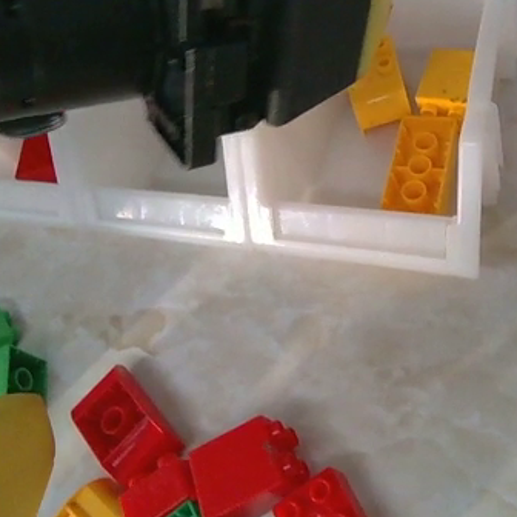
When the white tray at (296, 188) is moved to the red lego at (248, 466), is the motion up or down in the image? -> Down.
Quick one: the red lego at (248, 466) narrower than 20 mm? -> No.
